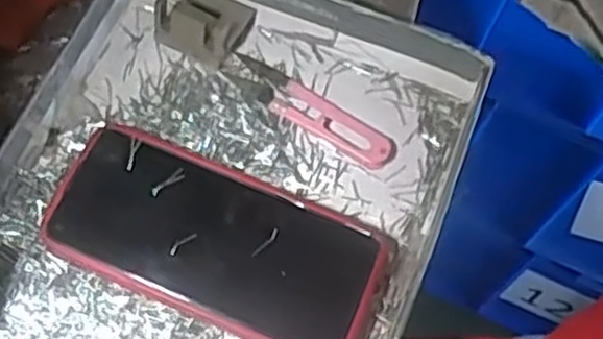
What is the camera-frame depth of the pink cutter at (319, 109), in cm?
42.3
